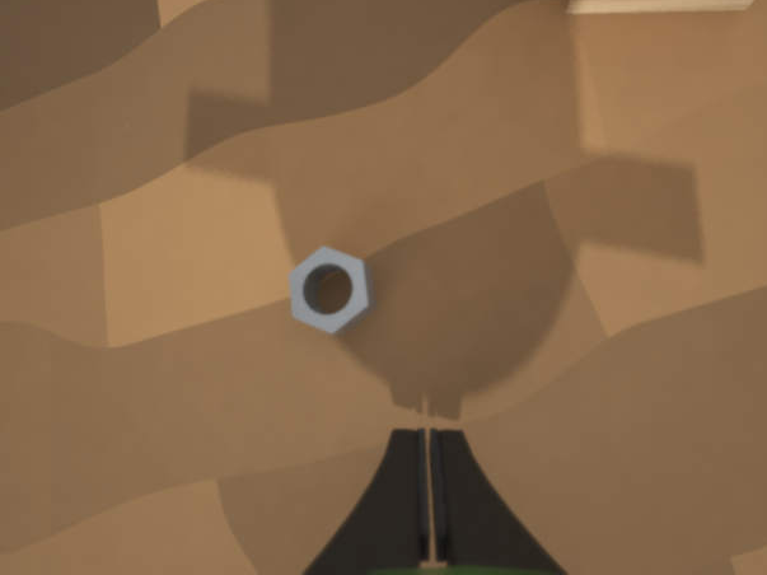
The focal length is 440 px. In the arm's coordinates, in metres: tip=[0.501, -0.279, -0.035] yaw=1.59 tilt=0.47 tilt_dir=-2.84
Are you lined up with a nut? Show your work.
Nut: pixel (310, 283)
Spot straight below the gripper: (429, 434)
Offset right in the picture ≈ -0.030 m
Offset up in the picture ≈ 0.037 m
Picture right, in the arm's axes = (cos(yaw), sin(yaw)) = (cos(1.59), sin(1.59)) = (-0.019, 1.000)
Picture up, in the arm's axes = (-sin(yaw), cos(yaw)) = (-1.000, -0.019)
Move = offset right × picture right + offset up × picture up = -0.030 × (-0.019, 1.000) + 0.037 × (-1.000, -0.019) = (-0.036, -0.031) m
New position = tip + move = (0.501, -0.279) + (-0.036, -0.031) = (0.465, -0.310) m
Length of the move = √((-0.036)² + (-0.031)²) = 0.048 m
Lined up (within 0.02 m)? 0.048 ≥ 0.02, so no
